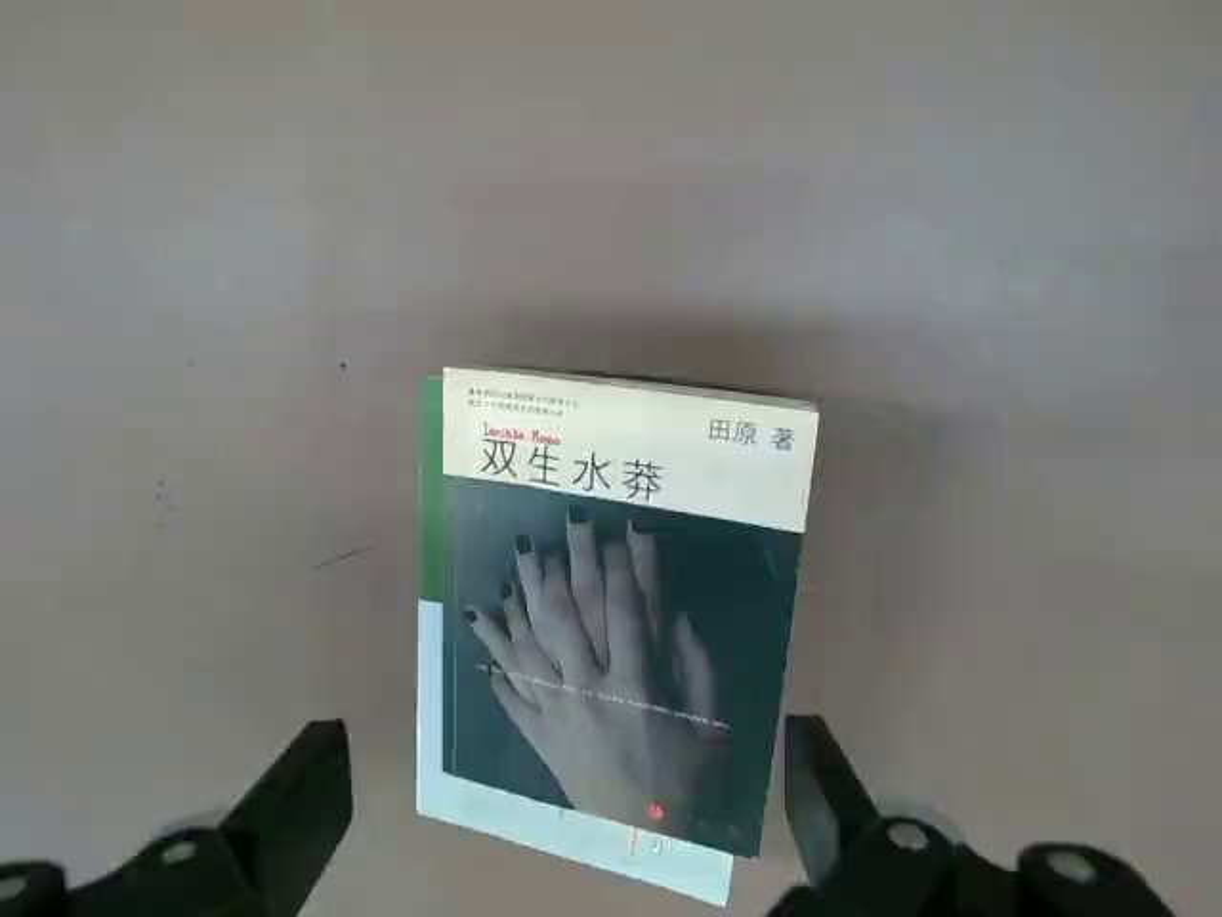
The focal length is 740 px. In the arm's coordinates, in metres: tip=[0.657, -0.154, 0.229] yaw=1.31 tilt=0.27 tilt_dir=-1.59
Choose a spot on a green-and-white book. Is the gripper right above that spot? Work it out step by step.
Green-and-white book: at (430, 574)
Where the gripper would land: (695, 524)
Error right in the image: about -0.136 m
Error up in the image: about -0.038 m
Image right, in the arm's axes = (cos(yaw), sin(yaw)) = (cos(1.31), sin(1.31)) = (0.258, 0.966)
Image up, in the arm's axes = (-sin(yaw), cos(yaw)) = (-0.966, 0.258)
Move = error right * image right + error up * image up = -0.136 * (0.258, 0.966) + (-0.038) * (-0.966, 0.258) = (0.002, -0.141) m
Target = tip + move = (0.657, -0.154) + (0.002, -0.141) = (0.659, -0.295) m
Length of the move = sqrt(0.002^2 + (-0.141)^2) = 0.141 m
Lined up (within 0.02 m)? 0.141 >= 0.02, so no
